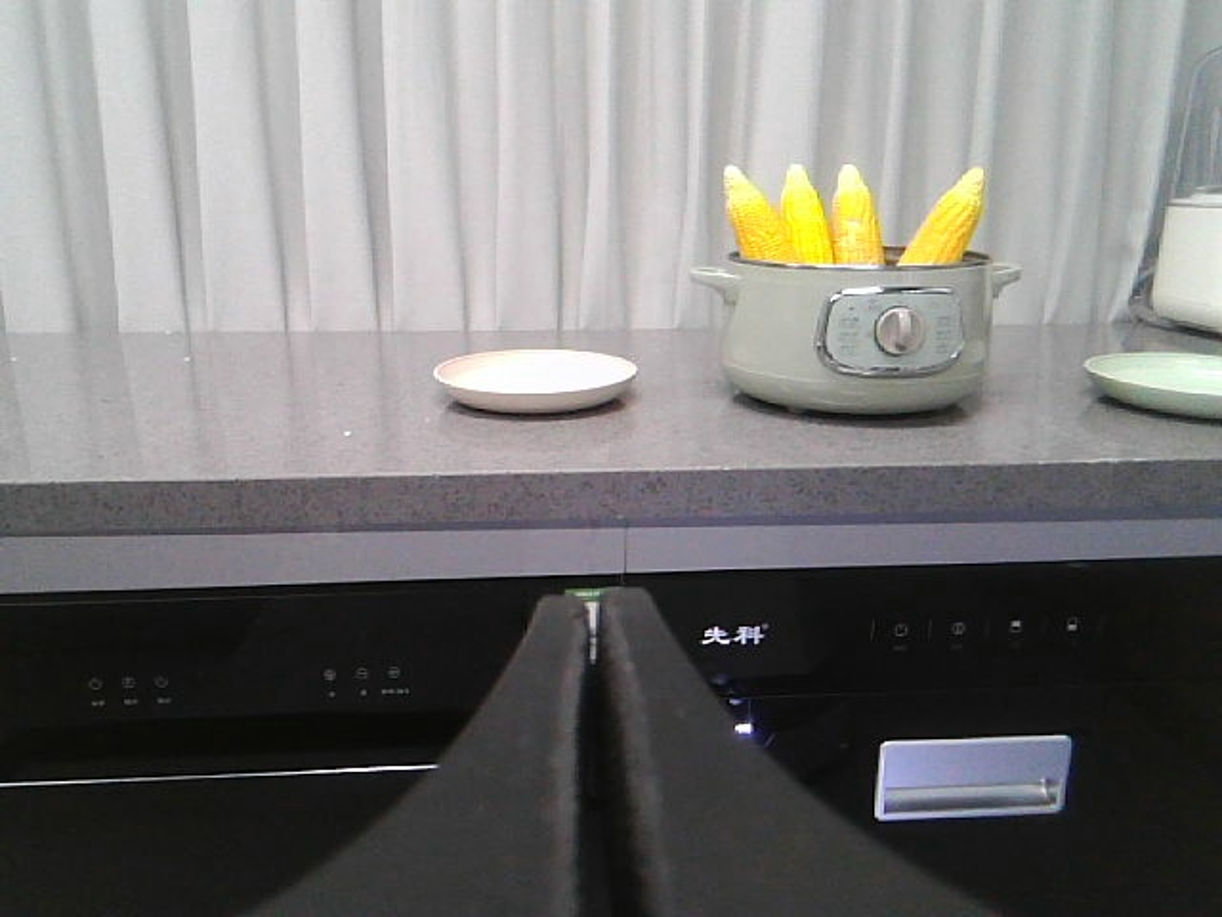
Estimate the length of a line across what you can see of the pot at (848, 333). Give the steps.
True size: about 22.2 cm
Endpoints: (724, 333), (988, 333)
Apparent size = 988 - 724 = 264 px
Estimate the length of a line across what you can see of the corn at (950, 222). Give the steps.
True size: about 4.3 cm
Endpoints: (930, 210), (971, 236)
Apparent size = sqrt((971 - 930)^2 + (236 - 210)^2) = 49 px
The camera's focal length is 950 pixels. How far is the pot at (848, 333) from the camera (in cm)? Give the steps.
Distance from the camera = focal length * true size / apparent size = 950 * 22.2 / 264 = 79.9 cm
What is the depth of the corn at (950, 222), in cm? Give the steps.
Distance from the camera = focal length * true size / apparent size = 950 * 4.3 / 49 = 83.4 cm
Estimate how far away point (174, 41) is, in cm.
119.6
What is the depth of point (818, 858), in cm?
6.4
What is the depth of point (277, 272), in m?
1.267
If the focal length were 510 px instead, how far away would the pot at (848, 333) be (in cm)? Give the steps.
Distance from the camera = focal length * true size / apparent size = 510 * 22.2 / 264 = 42.9 cm
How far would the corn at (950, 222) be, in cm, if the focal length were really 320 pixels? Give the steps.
Distance from the camera = focal length * true size / apparent size = 320 * 4.3 / 49 = 28.1 cm
